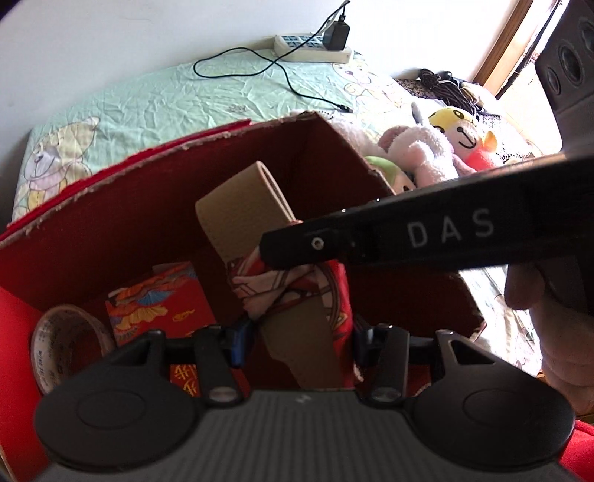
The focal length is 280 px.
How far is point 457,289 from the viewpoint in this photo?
0.473 ft

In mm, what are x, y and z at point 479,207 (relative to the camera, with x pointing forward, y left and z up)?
(47, -35, 8)

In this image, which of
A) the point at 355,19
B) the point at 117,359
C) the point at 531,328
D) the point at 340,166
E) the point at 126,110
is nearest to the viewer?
the point at 117,359

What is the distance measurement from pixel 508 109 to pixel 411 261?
1.978m

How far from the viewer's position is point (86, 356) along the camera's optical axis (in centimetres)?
18.1

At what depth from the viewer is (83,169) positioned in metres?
0.273

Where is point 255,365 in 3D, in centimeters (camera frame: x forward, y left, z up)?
(21.4, 4.2, -10.0)

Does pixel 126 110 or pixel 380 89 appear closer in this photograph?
pixel 126 110

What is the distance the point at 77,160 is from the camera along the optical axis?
28.0 cm

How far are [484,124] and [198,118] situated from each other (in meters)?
1.059

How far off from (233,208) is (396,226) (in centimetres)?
9.1

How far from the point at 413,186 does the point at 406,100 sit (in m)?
0.366

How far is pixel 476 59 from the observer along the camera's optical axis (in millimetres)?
915

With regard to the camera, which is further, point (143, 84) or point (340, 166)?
point (143, 84)

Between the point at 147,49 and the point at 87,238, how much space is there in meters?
0.449

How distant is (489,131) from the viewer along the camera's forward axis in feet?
1.131

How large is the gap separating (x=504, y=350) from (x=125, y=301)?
16.30 inches

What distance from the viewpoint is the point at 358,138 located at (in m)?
0.284

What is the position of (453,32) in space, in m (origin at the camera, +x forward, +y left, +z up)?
(0.701, -0.560, 0.818)

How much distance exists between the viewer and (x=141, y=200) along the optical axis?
0.163 meters

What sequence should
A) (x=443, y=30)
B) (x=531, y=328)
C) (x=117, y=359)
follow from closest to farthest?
1. (x=117, y=359)
2. (x=531, y=328)
3. (x=443, y=30)

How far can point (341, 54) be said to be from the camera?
0.504 m

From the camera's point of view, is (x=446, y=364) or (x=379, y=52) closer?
(x=446, y=364)
